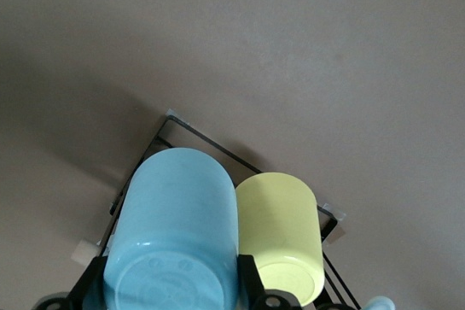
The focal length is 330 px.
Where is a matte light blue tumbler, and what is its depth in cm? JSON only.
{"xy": [171, 267], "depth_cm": 12.6}
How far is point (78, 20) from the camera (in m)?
0.318
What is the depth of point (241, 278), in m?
0.137
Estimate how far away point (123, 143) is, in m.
0.356
